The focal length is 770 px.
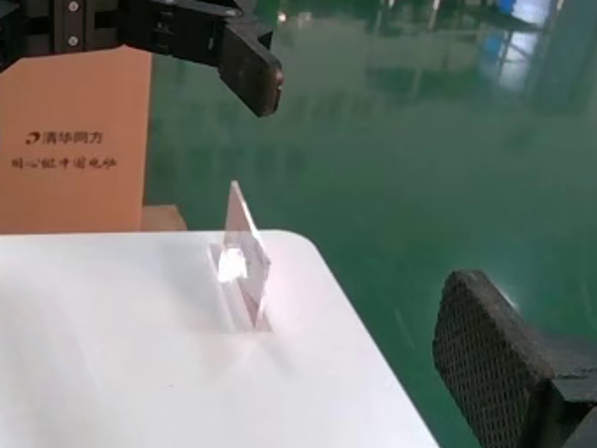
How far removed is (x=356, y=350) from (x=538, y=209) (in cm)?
197.7

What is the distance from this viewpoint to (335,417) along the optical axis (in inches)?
31.12

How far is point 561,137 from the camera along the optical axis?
3259 millimetres

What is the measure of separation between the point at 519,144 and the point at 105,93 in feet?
6.18

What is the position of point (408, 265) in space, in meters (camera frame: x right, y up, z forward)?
(0.309, -0.123, 2.344)

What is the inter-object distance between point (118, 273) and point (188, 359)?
18.6 cm

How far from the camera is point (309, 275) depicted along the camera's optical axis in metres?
1.00

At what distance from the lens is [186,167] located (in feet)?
9.02

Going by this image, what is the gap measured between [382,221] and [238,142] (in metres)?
0.71

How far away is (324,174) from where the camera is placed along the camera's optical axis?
9.189ft

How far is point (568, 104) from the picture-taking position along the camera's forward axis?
3561mm

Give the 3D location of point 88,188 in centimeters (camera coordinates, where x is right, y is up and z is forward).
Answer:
(-53.2, 9.2, 187.7)

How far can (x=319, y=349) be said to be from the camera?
882mm

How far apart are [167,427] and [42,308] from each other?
24.6cm

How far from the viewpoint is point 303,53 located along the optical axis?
12.797 feet

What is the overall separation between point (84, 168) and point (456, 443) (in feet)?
3.52

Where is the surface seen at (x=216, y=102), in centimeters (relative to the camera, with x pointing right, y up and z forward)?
(-36.3, 52.0, 328.8)

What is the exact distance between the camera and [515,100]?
11.612 feet
